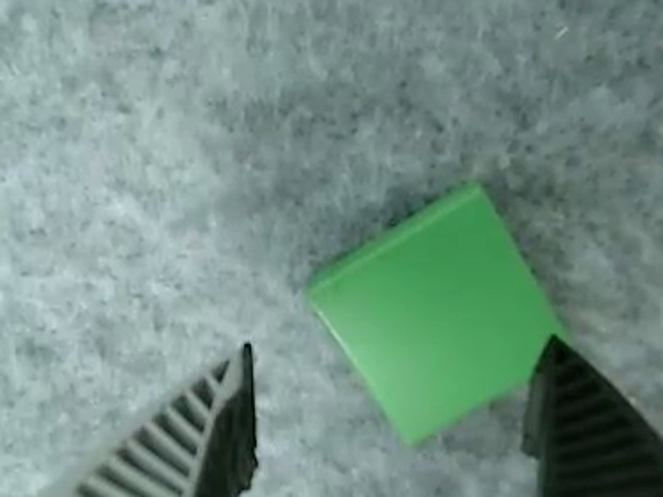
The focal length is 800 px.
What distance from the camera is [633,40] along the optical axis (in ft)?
0.457

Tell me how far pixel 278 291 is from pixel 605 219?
0.200 feet

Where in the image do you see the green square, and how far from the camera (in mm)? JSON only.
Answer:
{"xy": [437, 310], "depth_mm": 140}

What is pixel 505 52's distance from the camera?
13.9 centimetres

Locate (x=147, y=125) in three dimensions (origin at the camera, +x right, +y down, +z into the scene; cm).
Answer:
(-3.2, -2.1, 14.0)

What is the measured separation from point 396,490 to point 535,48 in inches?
3.45

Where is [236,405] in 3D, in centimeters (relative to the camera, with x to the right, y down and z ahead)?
(-1.3, 2.2, 11.2)

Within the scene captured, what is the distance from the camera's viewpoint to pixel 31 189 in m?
0.142

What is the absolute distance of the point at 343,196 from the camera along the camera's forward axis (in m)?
0.144

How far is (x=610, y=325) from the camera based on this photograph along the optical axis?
0.496ft

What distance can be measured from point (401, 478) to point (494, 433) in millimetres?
20

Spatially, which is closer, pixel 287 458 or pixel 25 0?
pixel 25 0

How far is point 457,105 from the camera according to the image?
0.141m

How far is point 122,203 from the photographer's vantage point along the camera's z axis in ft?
0.471

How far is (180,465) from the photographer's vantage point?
98mm

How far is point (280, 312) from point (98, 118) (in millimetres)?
47
